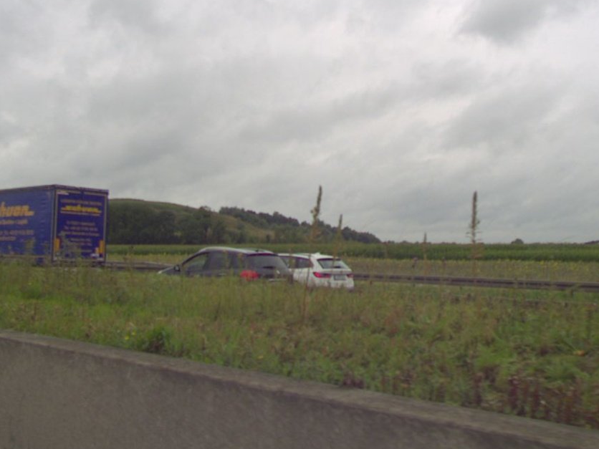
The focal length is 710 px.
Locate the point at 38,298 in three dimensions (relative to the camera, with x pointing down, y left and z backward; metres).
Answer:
(0.71, 2.58, -7.10)

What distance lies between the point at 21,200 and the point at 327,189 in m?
28.8

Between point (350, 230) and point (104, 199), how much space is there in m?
25.7

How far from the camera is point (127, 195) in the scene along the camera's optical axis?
30.1m

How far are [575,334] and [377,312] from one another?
1.44 metres

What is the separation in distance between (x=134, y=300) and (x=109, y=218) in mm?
24665

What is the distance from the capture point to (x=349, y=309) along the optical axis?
5225 mm

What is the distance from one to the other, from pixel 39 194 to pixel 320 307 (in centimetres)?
2673

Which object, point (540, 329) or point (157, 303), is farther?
point (157, 303)

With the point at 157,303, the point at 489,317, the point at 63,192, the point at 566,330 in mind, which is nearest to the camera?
the point at 566,330

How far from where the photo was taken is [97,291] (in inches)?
276

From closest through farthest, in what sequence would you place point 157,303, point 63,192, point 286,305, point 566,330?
1. point 566,330
2. point 286,305
3. point 157,303
4. point 63,192

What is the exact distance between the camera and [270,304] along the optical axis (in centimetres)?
554

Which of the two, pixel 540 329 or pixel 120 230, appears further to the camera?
pixel 120 230

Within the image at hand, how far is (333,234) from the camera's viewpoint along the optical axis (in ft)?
15.7

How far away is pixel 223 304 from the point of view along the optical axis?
5931 mm

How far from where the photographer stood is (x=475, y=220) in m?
4.13

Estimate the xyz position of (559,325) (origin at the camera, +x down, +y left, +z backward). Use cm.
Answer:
(57, -152, -415)

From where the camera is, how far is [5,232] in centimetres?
3171

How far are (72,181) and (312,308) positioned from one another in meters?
24.9

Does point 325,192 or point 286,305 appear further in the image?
point 286,305

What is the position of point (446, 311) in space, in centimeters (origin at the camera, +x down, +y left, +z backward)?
(54, -93, -453)

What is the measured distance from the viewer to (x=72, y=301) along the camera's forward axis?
22.1ft
